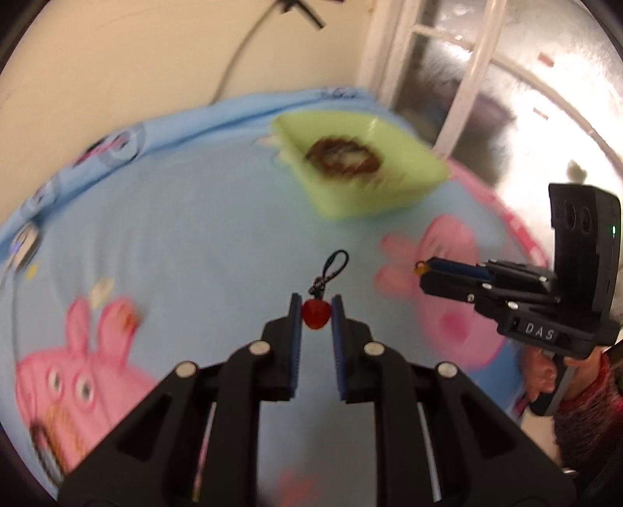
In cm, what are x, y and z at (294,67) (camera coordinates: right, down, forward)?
(-3.6, -34.4, 36.0)

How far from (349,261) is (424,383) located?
0.450 feet

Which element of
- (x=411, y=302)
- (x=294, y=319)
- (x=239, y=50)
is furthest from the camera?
(x=239, y=50)

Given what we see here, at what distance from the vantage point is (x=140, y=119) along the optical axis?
0.244m

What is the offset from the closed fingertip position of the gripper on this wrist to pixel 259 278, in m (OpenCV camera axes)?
(-0.041, -0.012, 0.046)

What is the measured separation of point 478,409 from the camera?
4.6cm

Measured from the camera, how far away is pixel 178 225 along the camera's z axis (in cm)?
19.6

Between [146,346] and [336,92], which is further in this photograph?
[336,92]

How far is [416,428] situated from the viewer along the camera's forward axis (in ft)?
0.142

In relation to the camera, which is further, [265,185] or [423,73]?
[423,73]

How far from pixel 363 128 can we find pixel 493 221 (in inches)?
9.10

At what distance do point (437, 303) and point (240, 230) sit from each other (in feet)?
0.601

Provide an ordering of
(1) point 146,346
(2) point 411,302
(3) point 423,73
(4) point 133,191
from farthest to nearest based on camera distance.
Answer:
(3) point 423,73 > (4) point 133,191 > (2) point 411,302 > (1) point 146,346

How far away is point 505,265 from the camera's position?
0.523 feet

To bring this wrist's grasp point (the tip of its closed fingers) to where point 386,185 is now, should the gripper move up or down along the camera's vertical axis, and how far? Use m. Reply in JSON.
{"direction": "up", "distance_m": 0.087}

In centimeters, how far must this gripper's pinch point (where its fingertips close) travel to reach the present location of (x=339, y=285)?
5.6

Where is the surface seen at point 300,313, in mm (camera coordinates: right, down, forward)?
(-6, 30, 107)

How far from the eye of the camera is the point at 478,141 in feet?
1.248

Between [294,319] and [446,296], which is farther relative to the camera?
[446,296]

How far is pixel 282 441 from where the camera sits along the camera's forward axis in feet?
0.358

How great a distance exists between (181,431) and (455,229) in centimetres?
29.6

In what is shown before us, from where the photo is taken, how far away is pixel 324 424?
0.119 meters

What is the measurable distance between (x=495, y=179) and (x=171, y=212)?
571 mm

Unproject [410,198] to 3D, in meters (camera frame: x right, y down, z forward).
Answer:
(0.099, -0.052, 0.229)

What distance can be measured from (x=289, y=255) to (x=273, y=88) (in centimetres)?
35.4

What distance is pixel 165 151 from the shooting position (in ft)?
0.871

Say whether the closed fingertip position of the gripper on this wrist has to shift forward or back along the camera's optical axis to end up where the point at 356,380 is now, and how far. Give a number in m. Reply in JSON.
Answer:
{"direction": "back", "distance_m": 0.062}
